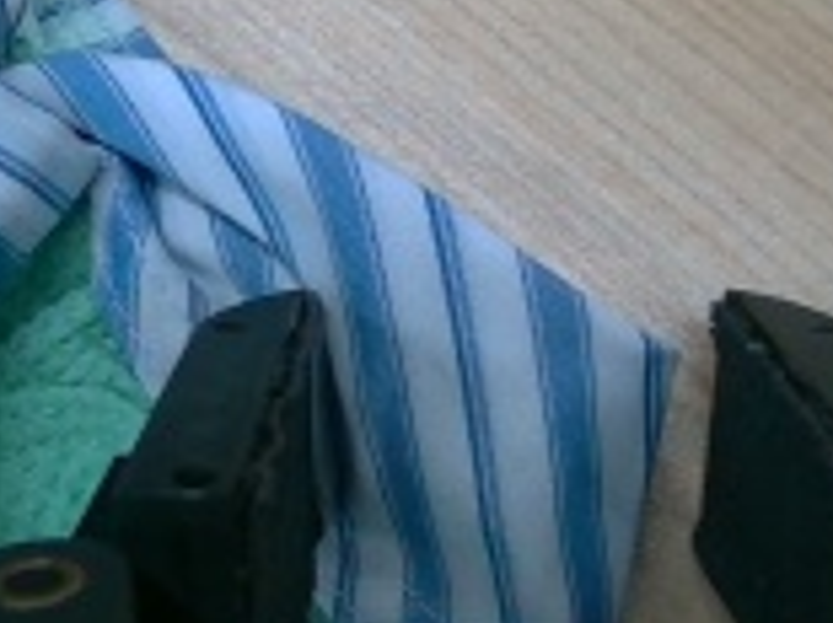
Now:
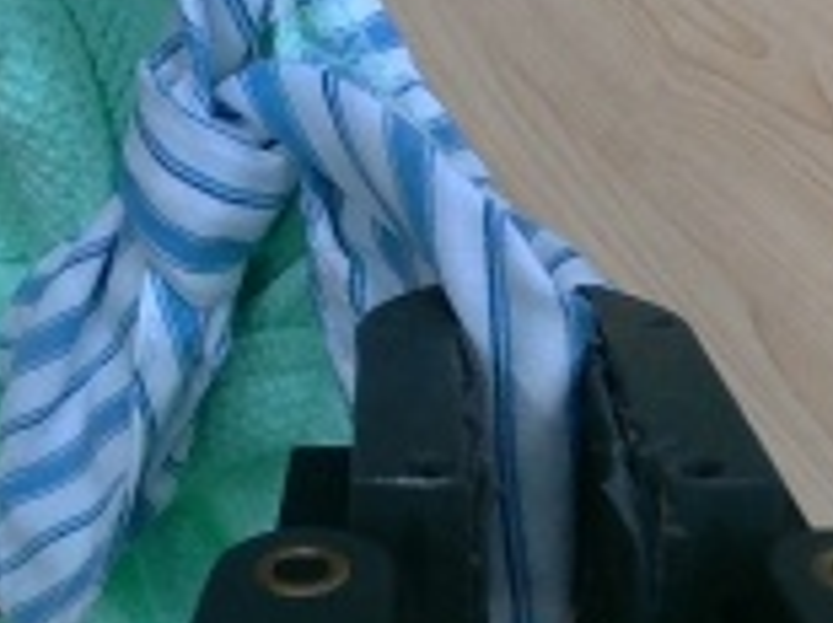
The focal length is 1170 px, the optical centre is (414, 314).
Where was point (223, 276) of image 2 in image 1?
moved
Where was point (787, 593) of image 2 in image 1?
on the gripper
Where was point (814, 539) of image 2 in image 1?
on the gripper
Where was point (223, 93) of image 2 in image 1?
moved
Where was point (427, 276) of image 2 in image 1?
moved
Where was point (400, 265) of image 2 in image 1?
moved
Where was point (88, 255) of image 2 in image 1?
moved
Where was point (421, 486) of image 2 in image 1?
on the gripper
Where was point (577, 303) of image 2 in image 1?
on the gripper
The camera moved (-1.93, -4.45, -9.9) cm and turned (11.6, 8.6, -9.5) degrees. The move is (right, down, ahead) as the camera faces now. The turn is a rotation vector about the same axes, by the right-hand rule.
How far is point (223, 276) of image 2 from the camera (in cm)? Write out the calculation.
In image 1: it moved, so can't triangulate
Depth ≈ 10.4 cm
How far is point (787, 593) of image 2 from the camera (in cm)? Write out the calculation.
In image 1: it moves with the camera, so can't triangulate
Depth ≈ 6.9 cm
